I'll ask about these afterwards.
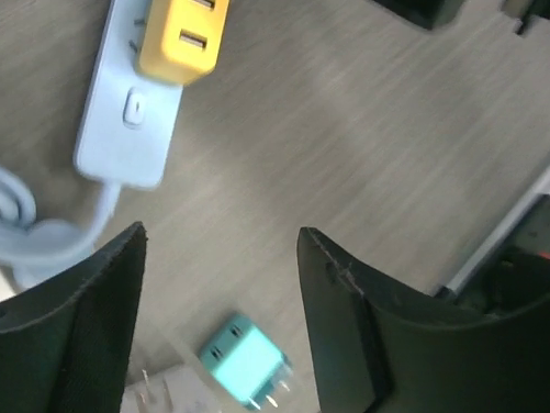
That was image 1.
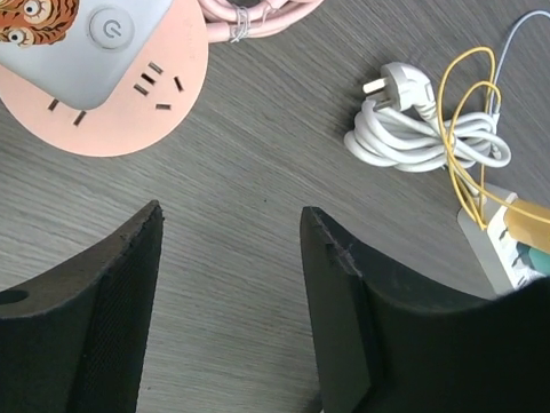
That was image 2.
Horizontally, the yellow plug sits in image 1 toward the left.
